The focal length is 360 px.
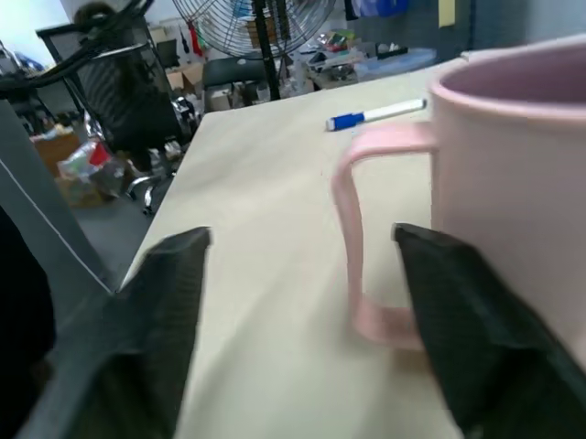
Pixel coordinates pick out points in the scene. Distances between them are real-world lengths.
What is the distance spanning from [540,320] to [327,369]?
0.303ft

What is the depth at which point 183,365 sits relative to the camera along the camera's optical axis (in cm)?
7.6

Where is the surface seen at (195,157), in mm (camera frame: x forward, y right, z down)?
(429, -110, -74)

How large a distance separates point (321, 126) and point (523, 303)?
0.38 metres

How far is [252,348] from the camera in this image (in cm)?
15.9

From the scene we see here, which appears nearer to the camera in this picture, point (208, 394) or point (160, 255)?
point (160, 255)

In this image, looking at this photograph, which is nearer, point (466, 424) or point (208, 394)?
point (466, 424)

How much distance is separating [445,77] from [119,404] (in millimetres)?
113

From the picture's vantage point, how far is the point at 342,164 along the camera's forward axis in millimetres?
108

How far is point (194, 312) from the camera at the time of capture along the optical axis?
8.3cm

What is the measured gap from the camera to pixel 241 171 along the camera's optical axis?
0.36 meters

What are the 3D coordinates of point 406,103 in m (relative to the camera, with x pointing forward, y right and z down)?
(0.403, 0.132, -0.131)

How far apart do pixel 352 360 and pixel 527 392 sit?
84 mm

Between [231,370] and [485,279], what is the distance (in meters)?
0.12

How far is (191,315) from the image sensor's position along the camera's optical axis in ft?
0.27

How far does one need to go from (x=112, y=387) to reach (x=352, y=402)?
0.308 feet

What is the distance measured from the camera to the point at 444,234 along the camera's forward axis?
0.293 ft

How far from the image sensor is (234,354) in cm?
15.8

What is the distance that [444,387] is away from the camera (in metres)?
0.08

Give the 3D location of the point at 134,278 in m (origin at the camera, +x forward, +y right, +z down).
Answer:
(0.071, -0.030, 0.012)
